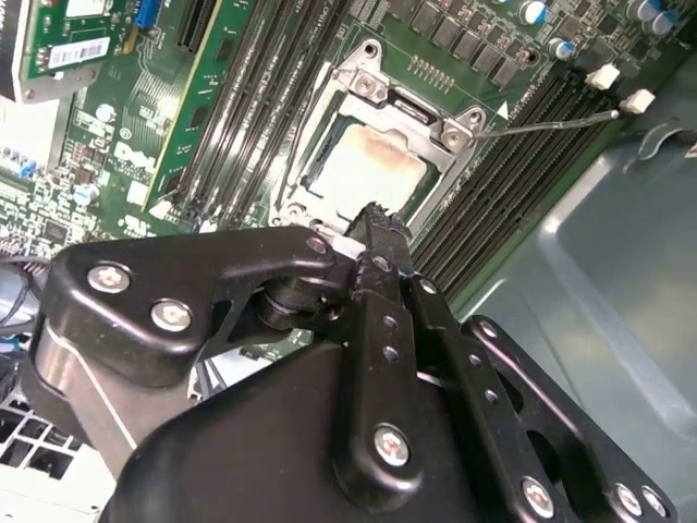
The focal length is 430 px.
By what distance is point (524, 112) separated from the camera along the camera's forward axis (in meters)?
0.195

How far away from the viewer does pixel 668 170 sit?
0.173m

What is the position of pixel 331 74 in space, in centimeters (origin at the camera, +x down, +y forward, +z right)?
(-8.0, 18.7, -0.6)

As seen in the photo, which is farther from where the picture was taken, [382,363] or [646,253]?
[646,253]

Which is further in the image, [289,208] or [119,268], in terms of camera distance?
[289,208]

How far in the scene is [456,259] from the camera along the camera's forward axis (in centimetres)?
23.6

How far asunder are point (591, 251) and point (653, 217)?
0.028 m

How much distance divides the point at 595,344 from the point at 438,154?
0.338 ft

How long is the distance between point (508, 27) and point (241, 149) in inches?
5.01

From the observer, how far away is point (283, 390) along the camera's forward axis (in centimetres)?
7.0

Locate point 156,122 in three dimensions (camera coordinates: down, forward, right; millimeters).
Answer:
(-64, 200, -89)

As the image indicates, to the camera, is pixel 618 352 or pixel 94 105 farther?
pixel 94 105

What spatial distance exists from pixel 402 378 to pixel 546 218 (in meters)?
0.179

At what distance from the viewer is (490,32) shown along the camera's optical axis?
0.582 feet

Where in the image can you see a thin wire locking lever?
(573, 123)

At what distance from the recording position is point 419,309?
113 millimetres

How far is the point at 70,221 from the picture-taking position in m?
0.229

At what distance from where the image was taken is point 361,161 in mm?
201
